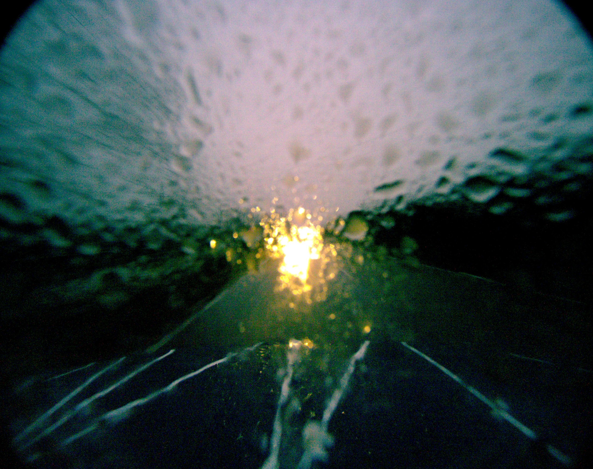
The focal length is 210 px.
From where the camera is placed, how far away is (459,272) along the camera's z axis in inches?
324

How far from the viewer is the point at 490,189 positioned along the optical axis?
44.2ft

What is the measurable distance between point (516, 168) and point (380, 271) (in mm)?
8790

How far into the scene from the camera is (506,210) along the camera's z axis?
406 inches

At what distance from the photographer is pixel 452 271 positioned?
8671 millimetres

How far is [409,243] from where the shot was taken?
734 inches

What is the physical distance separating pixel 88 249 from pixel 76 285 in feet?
19.3

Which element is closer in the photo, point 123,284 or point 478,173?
point 478,173

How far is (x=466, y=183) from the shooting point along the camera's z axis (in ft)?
46.8

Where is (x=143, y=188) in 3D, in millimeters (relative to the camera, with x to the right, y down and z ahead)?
(-9596, -2999, 12981)

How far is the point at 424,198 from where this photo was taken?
1922 centimetres

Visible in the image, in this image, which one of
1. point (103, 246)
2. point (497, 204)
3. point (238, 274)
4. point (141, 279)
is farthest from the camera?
point (103, 246)

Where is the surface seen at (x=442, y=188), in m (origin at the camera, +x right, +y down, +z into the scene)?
(11.31, -3.78, 16.24)

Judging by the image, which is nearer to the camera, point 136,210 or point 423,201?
point 136,210

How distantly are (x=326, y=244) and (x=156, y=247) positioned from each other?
24992 millimetres

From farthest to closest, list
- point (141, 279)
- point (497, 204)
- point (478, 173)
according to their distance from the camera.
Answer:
point (141, 279), point (478, 173), point (497, 204)

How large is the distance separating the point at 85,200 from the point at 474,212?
2011 centimetres

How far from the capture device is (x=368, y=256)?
15118 mm

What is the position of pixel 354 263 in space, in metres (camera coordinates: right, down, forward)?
(3.16, 1.49, 11.50)

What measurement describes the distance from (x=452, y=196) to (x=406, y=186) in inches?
323

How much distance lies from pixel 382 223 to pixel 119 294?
2664cm

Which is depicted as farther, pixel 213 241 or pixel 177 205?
pixel 213 241

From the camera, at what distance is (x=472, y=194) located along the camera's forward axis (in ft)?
44.1
